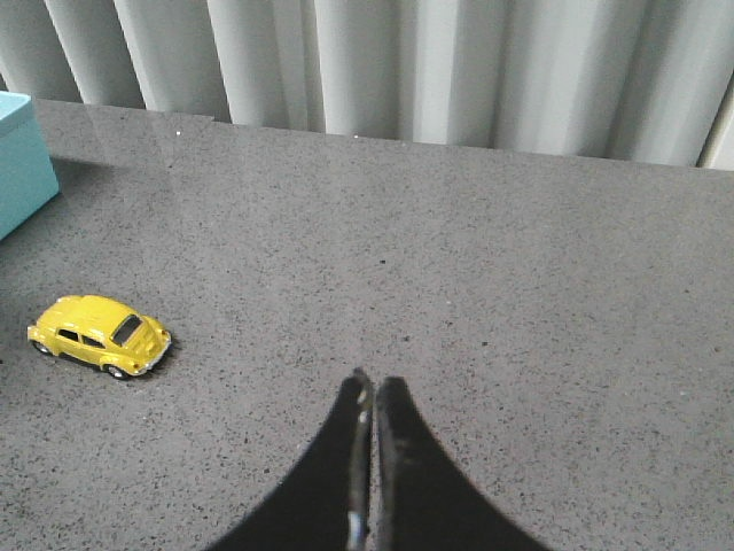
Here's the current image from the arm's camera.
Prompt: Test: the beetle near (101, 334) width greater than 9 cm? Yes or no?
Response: No.

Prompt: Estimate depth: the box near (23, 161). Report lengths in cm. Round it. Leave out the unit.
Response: 53

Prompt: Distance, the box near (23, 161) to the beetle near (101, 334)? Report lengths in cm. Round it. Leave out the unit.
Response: 24

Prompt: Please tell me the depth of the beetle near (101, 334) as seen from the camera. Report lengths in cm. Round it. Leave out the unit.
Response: 40

